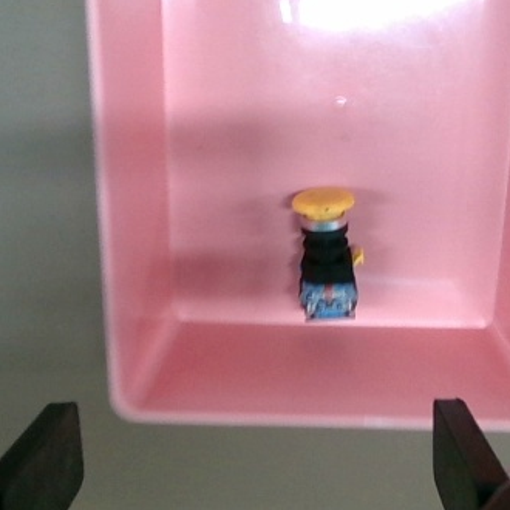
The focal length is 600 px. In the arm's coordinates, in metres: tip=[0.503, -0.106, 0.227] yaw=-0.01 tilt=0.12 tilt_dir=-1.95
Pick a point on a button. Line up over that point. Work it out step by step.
Button: at (326, 255)
Going straight down, the gripper lands at: (292, 206)
Gap right in the picture ~ 0.022 m
Gap up in the picture ~ -0.025 m
Picture right, in the arm's axes = (cos(yaw), sin(yaw)) = (cos(-0.01), sin(-0.01)) = (1.000, -0.010)
Picture up, in the arm's axes = (-sin(yaw), cos(yaw)) = (0.010, 1.000)
Move = gap right * picture right + gap up * picture up = 0.022 * (1.000, -0.010) + (-0.025) * (0.010, 1.000) = (0.022, -0.025) m
Goal = tip + move = (0.503, -0.106) + (0.022, -0.025) = (0.525, -0.131) m
Distance to move = sqrt(0.022**2 + (-0.025)**2) = 0.033 m
Lined up to begin with (within 0.02 m)? 0.033 >= 0.02, so no
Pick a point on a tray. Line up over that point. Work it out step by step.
Tray: at (132, 206)
Going straight down, the gripper lands at: (292, 206)
Gap right in the picture ~ -0.085 m
Gap up in the picture ~ 0.015 m
Picture right, in the arm's axes = (cos(yaw), sin(yaw)) = (cos(-0.01), sin(-0.01)) = (1.000, -0.010)
Picture up, in the arm's axes = (-sin(yaw), cos(yaw)) = (0.010, 1.000)
Move = gap right * picture right + gap up * picture up = -0.085 * (1.000, -0.010) + 0.015 * (0.010, 1.000) = (-0.085, 0.016) m
Goal = tip + move = (0.503, -0.106) + (-0.085, 0.016) = (0.418, -0.090) m
Distance to move = sqrt((-0.085)**2 + 0.016**2) = 0.086 m
Lined up to begin with (within 0.02 m)? 0.086 >= 0.02, so no
